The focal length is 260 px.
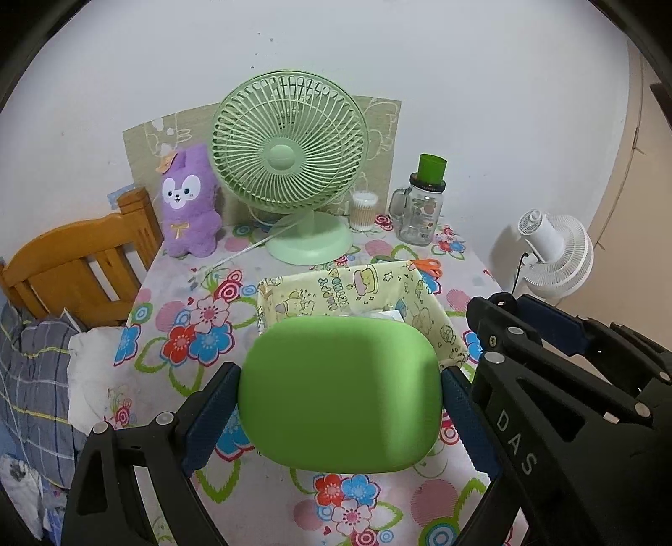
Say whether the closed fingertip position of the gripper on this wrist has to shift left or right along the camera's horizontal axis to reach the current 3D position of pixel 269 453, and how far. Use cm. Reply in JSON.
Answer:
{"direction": "left", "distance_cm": 2.9}

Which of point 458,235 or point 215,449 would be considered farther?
point 458,235

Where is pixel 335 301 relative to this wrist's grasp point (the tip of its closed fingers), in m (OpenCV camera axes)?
(-0.004, -0.025, 0.206)

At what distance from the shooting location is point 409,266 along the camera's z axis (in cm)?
32.9

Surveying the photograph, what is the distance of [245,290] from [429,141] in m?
0.517

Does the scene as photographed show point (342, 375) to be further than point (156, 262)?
No

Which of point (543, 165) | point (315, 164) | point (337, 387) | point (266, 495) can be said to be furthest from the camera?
point (543, 165)

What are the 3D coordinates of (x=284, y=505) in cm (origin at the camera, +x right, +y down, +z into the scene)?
(-5.8, 22.5, 20.1)

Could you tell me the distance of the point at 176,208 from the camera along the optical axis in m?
0.404

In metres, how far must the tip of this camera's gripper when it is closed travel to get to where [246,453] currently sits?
0.211

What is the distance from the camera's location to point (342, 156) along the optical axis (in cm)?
29.5

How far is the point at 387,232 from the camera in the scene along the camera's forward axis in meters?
0.557

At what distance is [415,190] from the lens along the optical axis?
45.7 centimetres

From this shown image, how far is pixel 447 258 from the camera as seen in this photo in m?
0.506

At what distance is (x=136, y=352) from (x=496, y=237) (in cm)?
102.4

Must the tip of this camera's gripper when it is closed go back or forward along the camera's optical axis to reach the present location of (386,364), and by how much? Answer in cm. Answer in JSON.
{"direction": "back", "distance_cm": 2.3}

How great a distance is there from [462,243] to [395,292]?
1.028ft

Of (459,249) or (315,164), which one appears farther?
(459,249)

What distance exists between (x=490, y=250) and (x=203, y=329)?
901mm

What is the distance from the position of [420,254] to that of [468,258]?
0.117 meters

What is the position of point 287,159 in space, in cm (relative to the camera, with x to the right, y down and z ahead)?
(-6.3, -16.6, 28.5)

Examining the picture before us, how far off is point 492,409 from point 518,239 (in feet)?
3.272

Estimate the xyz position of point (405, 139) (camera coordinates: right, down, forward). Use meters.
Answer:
(0.149, -0.348, 0.494)

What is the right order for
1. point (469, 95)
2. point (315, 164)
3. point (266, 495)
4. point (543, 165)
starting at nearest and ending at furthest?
point (266, 495) < point (315, 164) < point (469, 95) < point (543, 165)

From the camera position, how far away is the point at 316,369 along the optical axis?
0.350 ft

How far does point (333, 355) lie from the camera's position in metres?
0.110

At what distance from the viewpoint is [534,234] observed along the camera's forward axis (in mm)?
560
